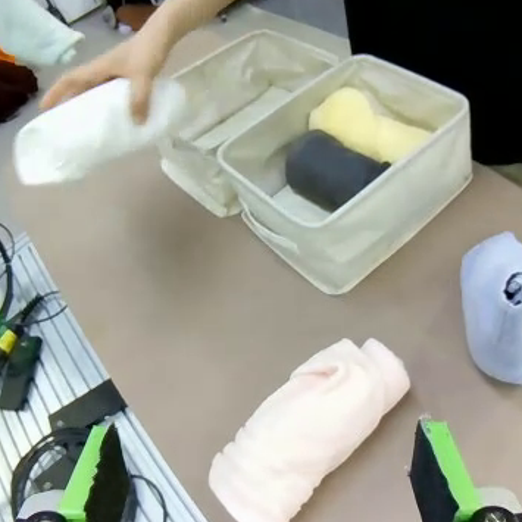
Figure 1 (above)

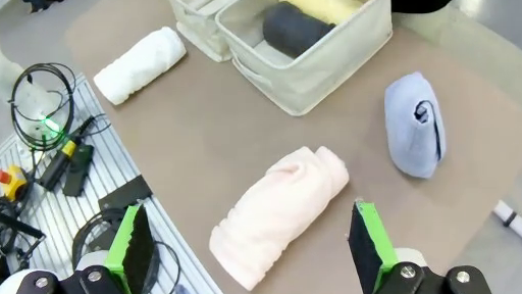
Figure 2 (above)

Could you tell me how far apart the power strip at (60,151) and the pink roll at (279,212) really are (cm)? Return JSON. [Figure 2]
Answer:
{"value_cm": 73}
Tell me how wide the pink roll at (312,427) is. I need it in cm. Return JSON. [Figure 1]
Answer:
{"value_cm": 10}
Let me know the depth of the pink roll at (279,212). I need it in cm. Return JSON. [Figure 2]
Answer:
{"value_cm": 50}
